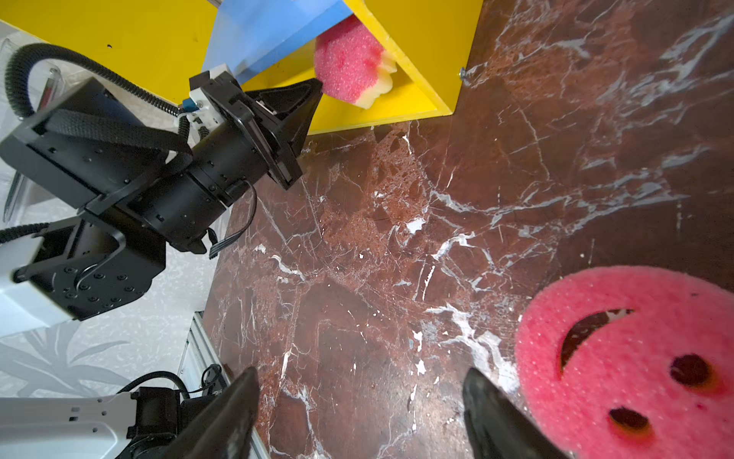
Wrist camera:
Q1. Where does the pink smiley sponge at 635,358 sit laterally compared with the fingertips in cm? Answer in a sentence.
A1. I need to move sideways to line up with the pink smiley sponge at 635,358, and the move is 13.2 centimeters to the right.

Q2. How much does the wrist need to advance for the fingertips to be even with the pink smiley sponge at 635,358 in cm? Answer in a sentence.
A2. Measured along the approach axis, the fingertips are short of the pink smiley sponge at 635,358 by 2.0 centimeters.

